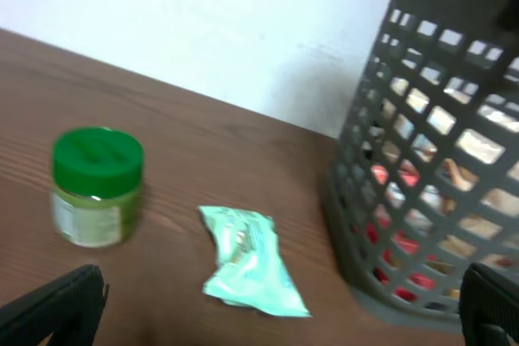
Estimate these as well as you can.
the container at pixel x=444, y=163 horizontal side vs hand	right
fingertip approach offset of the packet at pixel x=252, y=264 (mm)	117
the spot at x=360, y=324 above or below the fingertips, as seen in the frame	below
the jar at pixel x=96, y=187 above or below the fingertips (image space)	above
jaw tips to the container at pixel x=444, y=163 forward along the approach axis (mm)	118
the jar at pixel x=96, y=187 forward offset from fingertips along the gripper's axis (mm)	126
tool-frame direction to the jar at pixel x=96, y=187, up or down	down
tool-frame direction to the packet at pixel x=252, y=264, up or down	down
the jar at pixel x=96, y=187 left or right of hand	left
